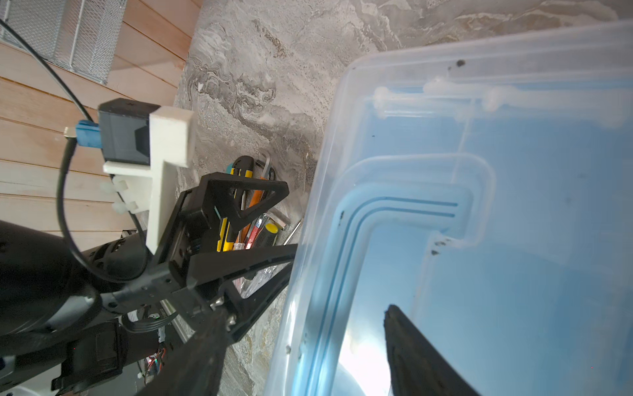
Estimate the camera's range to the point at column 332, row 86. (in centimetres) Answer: 27.8 centimetres
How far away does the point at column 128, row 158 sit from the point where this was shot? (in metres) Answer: 0.133 metres
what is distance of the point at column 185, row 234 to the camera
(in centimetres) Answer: 17.3 centimetres
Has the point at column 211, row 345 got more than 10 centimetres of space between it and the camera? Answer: nope
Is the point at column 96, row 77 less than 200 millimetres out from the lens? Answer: nope
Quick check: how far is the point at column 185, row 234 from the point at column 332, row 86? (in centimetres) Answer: 22.9 centimetres
